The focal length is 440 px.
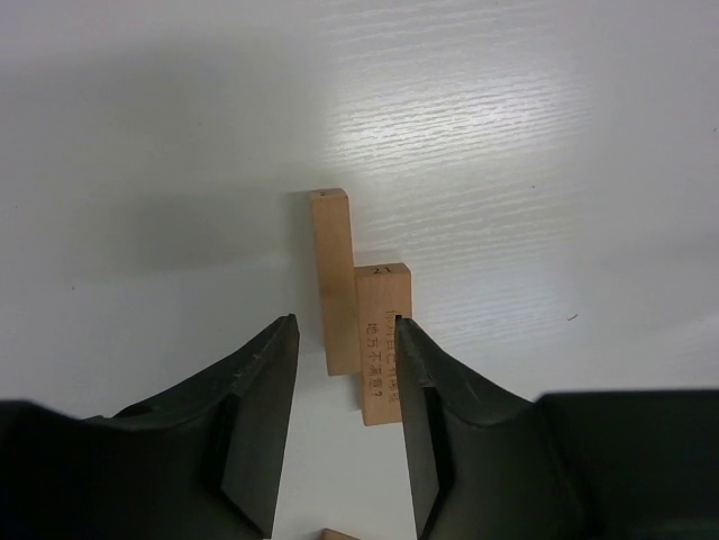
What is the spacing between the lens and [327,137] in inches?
6.99

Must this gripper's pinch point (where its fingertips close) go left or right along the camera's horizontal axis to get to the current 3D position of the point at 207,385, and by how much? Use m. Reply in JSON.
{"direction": "left", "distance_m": 0.024}

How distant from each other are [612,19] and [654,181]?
7.4 cm

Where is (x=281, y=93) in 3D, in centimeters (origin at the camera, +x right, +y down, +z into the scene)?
(-3.2, -6.8, 17.0)

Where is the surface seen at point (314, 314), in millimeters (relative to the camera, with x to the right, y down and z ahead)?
(-23, 20, 200)

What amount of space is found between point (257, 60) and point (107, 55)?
0.054 metres

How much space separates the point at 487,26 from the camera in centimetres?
17.3

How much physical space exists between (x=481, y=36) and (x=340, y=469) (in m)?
0.213

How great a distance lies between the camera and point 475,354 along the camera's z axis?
219 mm

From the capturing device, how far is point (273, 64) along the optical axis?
16.7 cm

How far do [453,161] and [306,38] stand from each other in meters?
0.076

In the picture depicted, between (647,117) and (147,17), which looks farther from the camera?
(647,117)

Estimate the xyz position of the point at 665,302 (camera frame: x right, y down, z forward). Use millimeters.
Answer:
(156, 16, 225)

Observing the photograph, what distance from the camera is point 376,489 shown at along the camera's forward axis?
236 mm

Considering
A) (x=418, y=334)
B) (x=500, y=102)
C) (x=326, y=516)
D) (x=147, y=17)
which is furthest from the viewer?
(x=326, y=516)

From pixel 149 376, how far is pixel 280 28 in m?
0.157

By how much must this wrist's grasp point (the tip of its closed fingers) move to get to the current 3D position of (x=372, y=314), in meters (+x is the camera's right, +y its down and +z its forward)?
(0.010, 0.000, 0.040)

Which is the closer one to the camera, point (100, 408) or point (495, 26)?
point (495, 26)

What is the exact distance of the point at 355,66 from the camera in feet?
0.561

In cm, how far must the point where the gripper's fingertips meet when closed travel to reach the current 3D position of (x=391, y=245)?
5.8

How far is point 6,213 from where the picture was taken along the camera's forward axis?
6.69 inches

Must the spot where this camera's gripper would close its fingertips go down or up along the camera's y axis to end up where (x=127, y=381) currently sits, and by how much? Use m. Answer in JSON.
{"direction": "down", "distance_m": 0.032}

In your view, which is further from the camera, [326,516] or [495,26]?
[326,516]

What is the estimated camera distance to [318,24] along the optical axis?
165 mm

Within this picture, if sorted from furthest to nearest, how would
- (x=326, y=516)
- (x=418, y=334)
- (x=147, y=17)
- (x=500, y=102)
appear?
(x=326, y=516)
(x=500, y=102)
(x=147, y=17)
(x=418, y=334)

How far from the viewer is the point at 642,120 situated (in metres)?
0.193

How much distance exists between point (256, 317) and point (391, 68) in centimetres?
11.9
